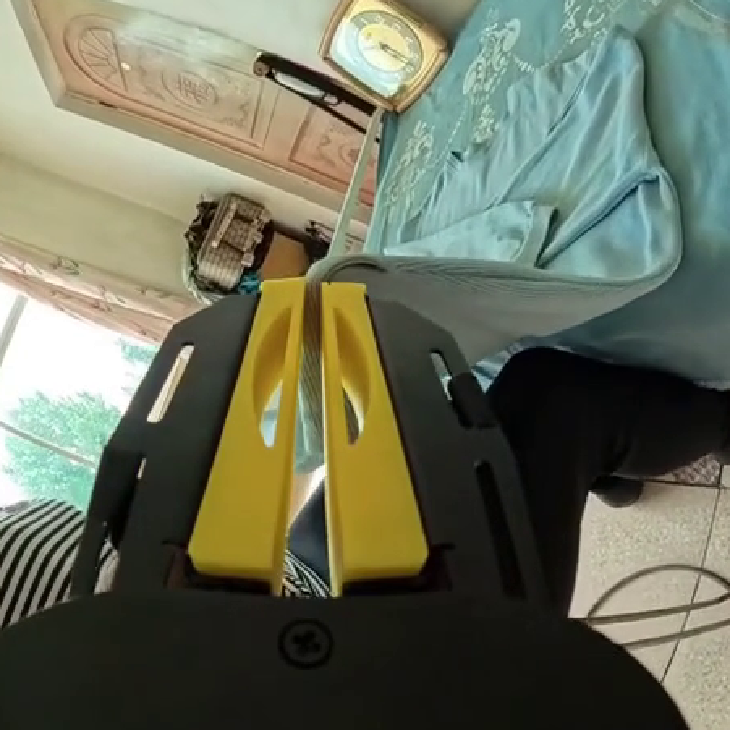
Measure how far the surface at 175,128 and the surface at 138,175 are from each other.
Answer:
approximately 0.77 m
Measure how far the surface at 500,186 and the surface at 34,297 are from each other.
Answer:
approximately 3.75 m
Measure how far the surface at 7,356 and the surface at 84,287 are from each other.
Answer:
approximately 1.05 m
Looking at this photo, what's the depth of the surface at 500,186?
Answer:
approximately 0.75 m
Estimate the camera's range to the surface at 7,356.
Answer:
approximately 3.23 m
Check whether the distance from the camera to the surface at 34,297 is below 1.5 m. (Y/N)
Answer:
N
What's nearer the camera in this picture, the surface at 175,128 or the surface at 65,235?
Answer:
the surface at 175,128
